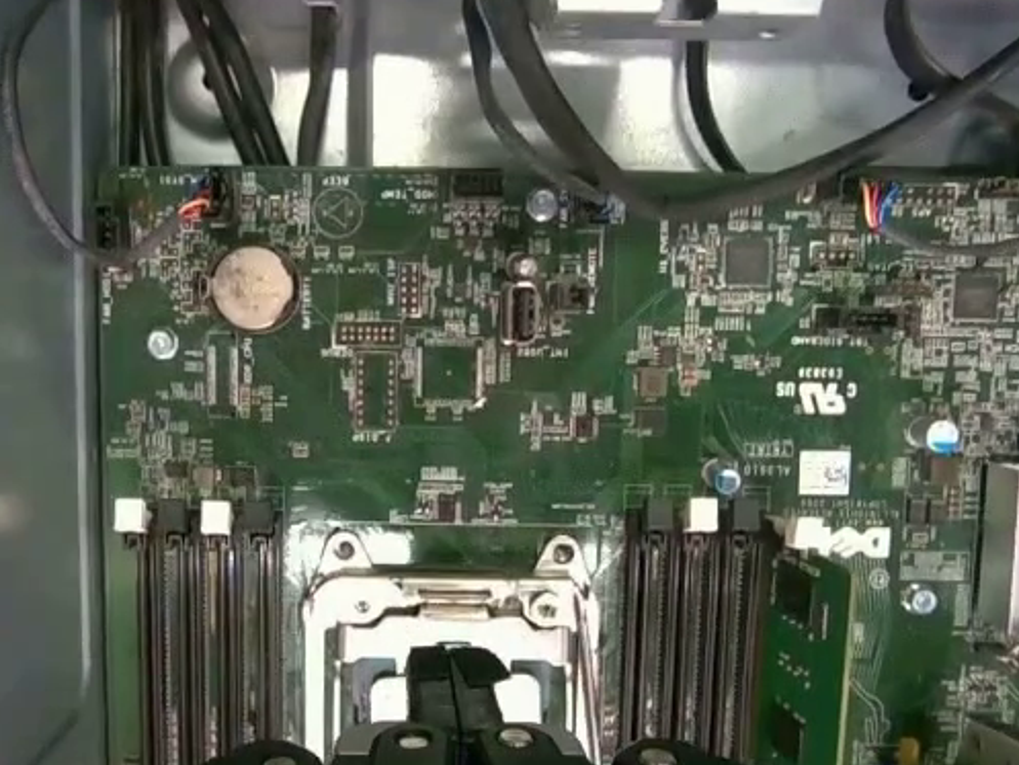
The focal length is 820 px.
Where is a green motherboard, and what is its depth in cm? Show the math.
Pixel: (480, 364)
Edges: (103, 493), (983, 517)
Span in pixels = sqrt((983 - 103)**2 + (517 - 493)**2) = 880 px
Actual span ~ 22.6 cm
Distance from the camera = focal length * actual span / span in pixels = 820 * 22.6 / 880 = 21.1 cm
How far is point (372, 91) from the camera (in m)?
0.214
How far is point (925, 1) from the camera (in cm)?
21.0
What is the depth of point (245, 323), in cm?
19.9
